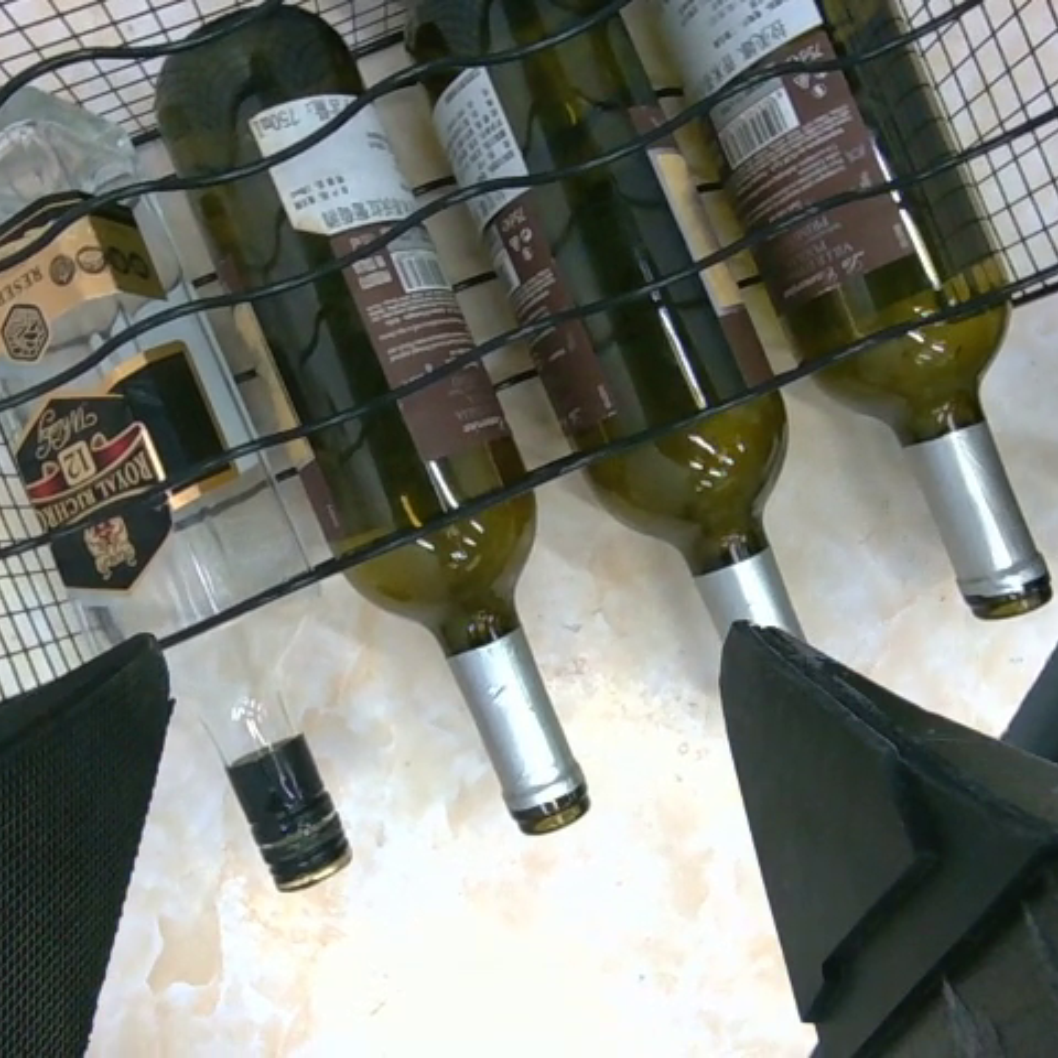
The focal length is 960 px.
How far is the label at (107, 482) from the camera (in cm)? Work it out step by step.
Actual size ≈ 6.5 cm
Edge pixels: (35, 512), (219, 438)
Size in pixels = √((219 − 35)² + (512 − 438)²) = 198 px
Depth = focal length × actual size / size in pixels = 960 × 6.5 / 198 = 31.5 cm
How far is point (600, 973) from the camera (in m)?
0.390
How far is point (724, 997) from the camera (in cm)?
39.1
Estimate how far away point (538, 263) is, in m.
0.317
